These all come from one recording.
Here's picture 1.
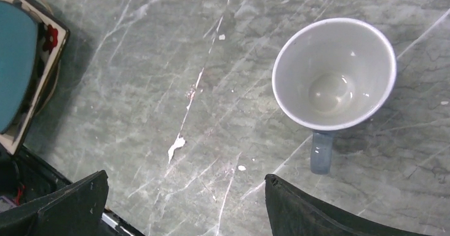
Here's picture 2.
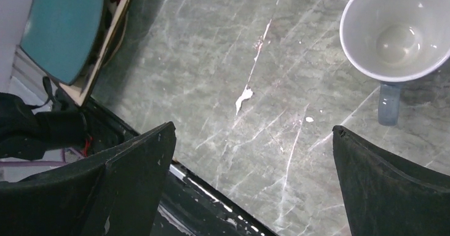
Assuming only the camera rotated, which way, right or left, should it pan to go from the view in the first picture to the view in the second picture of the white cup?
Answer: Left.
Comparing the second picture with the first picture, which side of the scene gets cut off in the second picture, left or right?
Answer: Right.
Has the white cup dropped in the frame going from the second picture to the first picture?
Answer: Yes.
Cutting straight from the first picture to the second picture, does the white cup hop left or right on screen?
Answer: Right.
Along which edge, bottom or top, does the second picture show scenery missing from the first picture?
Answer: Bottom.
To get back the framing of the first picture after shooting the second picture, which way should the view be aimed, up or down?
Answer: Up.
